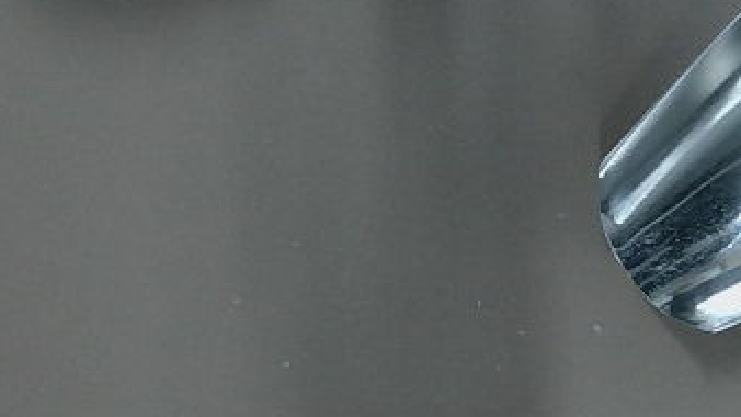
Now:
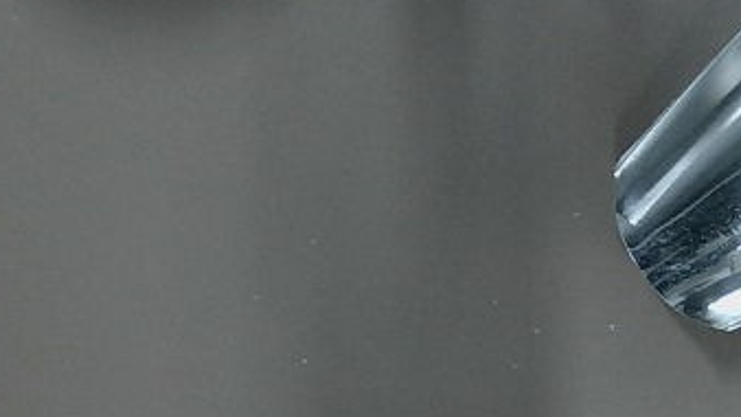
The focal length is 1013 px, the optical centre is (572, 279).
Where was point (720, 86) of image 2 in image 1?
[705, 84]
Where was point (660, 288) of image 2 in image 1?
[646, 289]
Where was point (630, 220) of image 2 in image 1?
[615, 220]
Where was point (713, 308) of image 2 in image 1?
[700, 308]
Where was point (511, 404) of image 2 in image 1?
[496, 407]
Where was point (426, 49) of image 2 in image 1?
[408, 48]
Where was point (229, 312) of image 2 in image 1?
[210, 316]
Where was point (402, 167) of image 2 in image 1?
[384, 168]
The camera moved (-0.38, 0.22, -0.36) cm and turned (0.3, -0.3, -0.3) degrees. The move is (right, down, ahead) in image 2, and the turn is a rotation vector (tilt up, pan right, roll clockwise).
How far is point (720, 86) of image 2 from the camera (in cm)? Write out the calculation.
In image 1: (705, 84)
Lens distortion: small
Corrected for the turn = (705, 84) rotated by (-0.3, 0.3, 0.3) degrees = (711, 90)
Disparity in x = 711 - 720 = -9 px, too small to triangulate
Estimated depth: about 35.3 cm
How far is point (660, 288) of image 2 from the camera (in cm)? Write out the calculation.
In image 1: (646, 289)
Lens distortion: small
Corrected for the turn = (646, 289) rotated by (-0.3, 0.3, 0.3) degrees = (651, 295)
Disparity in x = 651 - 660 = -9 px, too small to triangulate
Estimated depth: about 36.1 cm
